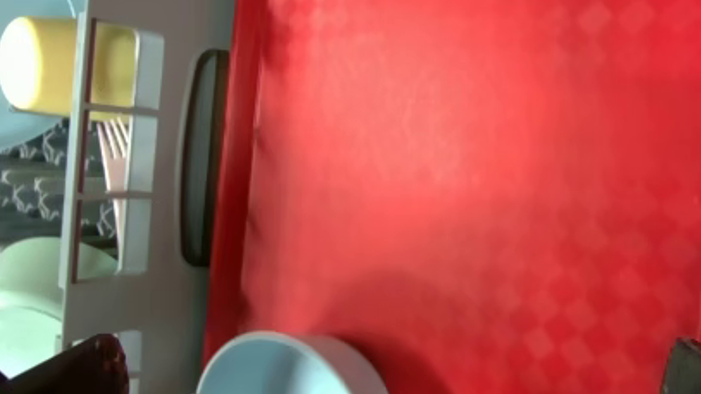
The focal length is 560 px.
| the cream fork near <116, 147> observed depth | 362mm |
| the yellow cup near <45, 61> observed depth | 336mm |
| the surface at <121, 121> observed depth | 358mm |
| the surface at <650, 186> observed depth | 225mm |
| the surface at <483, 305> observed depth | 274mm |
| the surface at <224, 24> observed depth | 376mm |
